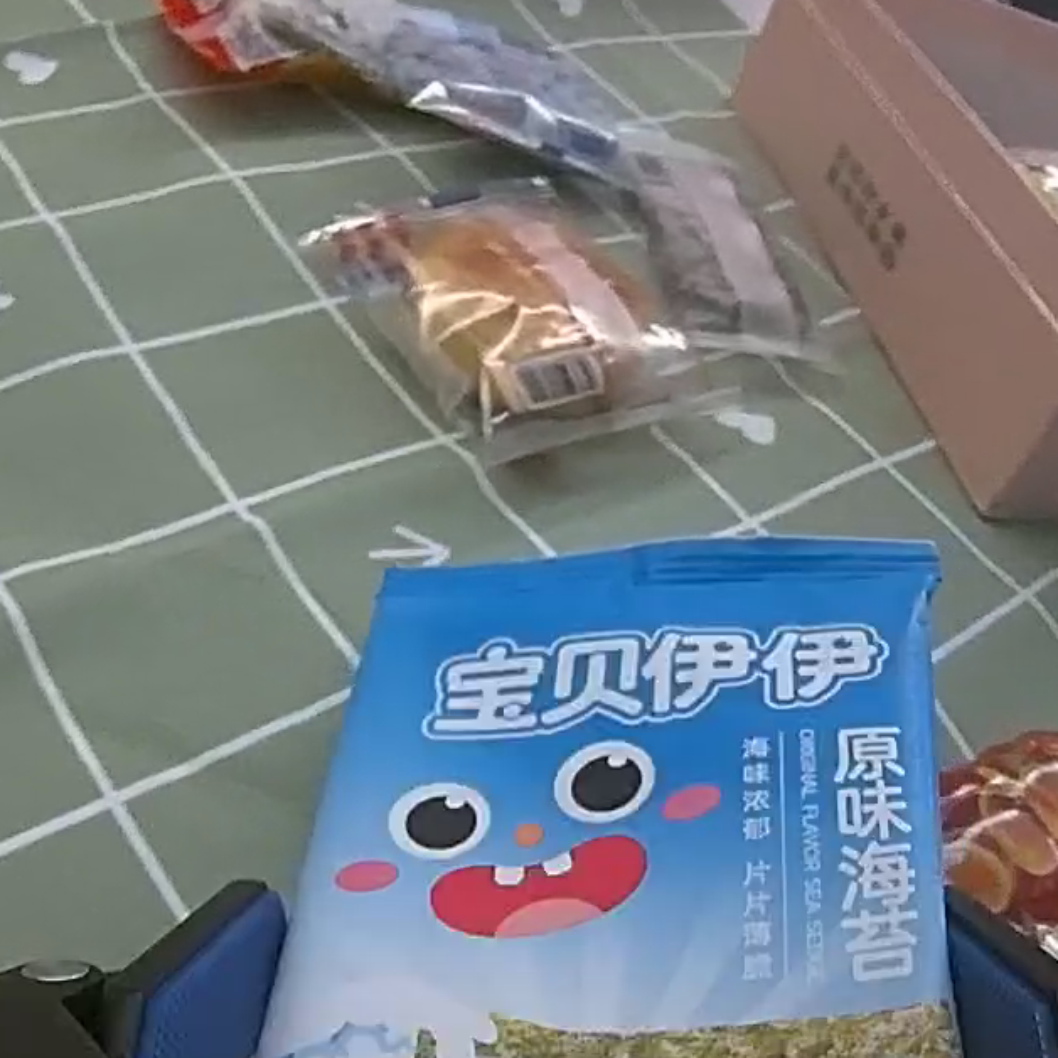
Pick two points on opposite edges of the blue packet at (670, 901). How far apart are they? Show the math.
Actual span ≈ 7.3 cm
Edges: (293, 903), (940, 901)
Span in the image = √((940 - 293)² + (903 - 901)²) = 647 px
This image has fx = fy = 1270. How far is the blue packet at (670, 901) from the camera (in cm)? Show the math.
Depth = focal length · actual span / span in the image = 1270 · 7.3 / 647 = 14.3 cm
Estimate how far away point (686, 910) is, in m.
0.136
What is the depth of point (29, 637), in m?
0.200
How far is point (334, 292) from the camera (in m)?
0.282
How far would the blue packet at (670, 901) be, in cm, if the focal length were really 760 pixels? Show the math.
Depth = focal length · actual span / span in the image = 760 · 7.3 / 647 = 8.6 cm
